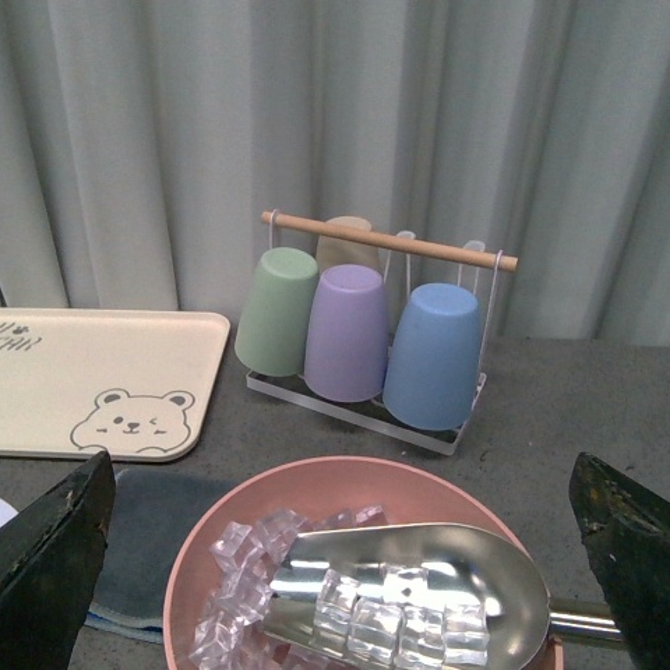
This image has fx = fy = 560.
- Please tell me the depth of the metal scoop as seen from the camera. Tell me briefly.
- The metal scoop sits 298 mm from the camera.
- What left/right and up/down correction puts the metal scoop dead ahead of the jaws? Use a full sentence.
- To face the metal scoop head-on, the hand should translate 92 mm right and 183 mm down.
